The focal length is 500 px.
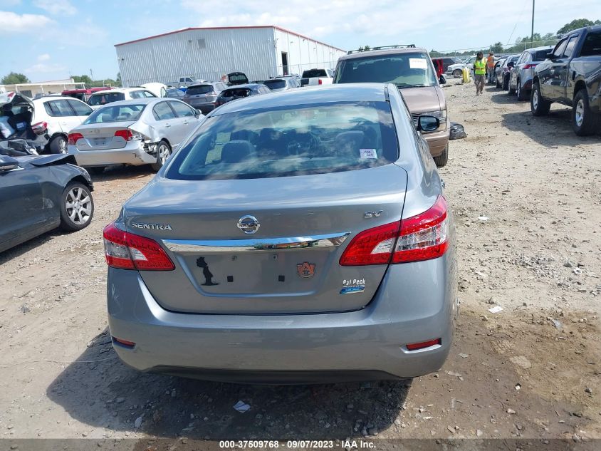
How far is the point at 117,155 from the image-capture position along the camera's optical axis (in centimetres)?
990

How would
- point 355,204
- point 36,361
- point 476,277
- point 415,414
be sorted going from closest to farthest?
point 355,204
point 415,414
point 36,361
point 476,277

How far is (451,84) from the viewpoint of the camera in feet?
110

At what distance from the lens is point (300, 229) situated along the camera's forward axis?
2.25 meters

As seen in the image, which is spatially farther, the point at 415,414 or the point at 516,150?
the point at 516,150

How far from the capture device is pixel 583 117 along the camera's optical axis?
9707mm

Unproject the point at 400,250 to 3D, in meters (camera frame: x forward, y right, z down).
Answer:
(2.27, 0.45, 0.11)

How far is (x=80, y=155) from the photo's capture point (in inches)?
395

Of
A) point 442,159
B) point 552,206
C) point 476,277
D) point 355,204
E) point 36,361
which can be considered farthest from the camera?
point 442,159

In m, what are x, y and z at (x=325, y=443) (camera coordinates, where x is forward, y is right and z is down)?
(2.58, 0.13, 1.12)

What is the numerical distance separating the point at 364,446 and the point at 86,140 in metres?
9.23

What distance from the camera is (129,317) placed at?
253 centimetres

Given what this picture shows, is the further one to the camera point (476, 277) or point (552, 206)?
point (552, 206)

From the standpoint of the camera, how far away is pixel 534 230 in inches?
205

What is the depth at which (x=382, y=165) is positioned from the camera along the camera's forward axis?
2.65 meters

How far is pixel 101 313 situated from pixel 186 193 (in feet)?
7.01

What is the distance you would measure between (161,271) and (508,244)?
3673 mm

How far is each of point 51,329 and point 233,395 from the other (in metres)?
1.88

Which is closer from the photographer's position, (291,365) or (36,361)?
(291,365)

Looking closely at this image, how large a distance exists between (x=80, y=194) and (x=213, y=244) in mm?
5112

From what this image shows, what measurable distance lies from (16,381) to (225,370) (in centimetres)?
178

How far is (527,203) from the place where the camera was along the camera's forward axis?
6.15 metres

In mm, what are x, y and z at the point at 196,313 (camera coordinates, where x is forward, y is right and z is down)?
(2465, -512, 436)
